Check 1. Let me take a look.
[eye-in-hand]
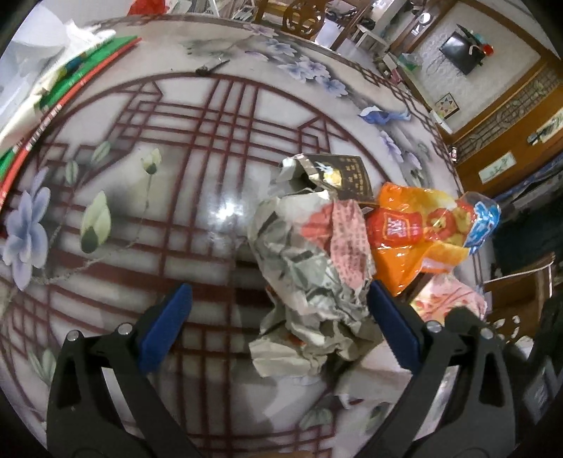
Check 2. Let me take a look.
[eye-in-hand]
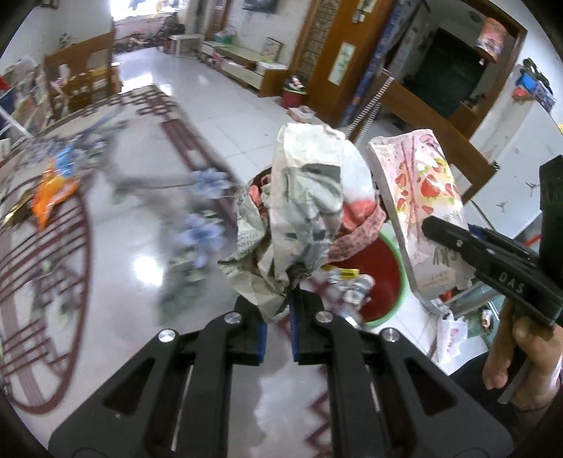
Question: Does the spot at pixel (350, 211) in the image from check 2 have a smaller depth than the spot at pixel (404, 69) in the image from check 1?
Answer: yes

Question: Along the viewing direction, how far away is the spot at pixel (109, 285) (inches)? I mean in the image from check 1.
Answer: 3.8

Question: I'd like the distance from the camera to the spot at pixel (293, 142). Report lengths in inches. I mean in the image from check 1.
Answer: 7.3

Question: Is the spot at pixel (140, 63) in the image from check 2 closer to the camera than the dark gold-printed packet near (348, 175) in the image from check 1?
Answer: no

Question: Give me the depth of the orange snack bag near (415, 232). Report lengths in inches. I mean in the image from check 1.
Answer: 5.7

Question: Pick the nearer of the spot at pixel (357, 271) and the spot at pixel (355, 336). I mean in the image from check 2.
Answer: spot at pixel (355, 336)

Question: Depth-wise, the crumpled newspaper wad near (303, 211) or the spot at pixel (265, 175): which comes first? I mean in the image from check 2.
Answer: crumpled newspaper wad near (303, 211)

